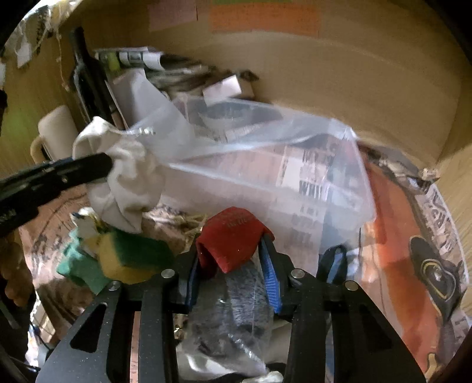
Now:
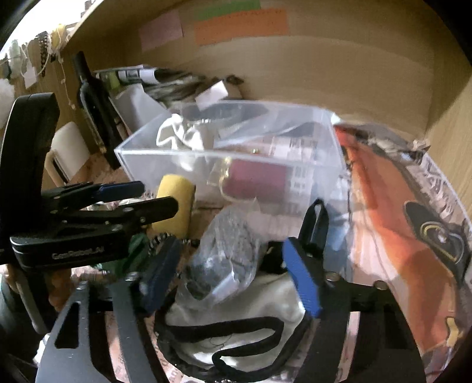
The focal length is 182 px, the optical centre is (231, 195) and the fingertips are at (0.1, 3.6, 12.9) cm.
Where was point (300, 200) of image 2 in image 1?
[312, 229]
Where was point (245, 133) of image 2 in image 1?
[256, 139]
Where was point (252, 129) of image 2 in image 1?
[263, 134]
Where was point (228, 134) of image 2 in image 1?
[237, 137]
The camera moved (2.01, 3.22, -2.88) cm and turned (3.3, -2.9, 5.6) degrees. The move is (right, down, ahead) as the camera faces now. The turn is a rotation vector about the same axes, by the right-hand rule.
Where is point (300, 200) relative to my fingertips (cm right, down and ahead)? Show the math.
In image 1: (312, 229)
Lens distortion: too large to triangulate
Depth ≈ 16.6 cm
Right of the camera ≈ 6.5 cm
Down from the camera ≈ 0.5 cm
From the fingertips = (right, down, depth) − fingertips = (6.5, 0.5, 16.6) − (0.1, 3.6, 12.9) = (6.4, -3.1, 3.7) cm
Between the fingers? no
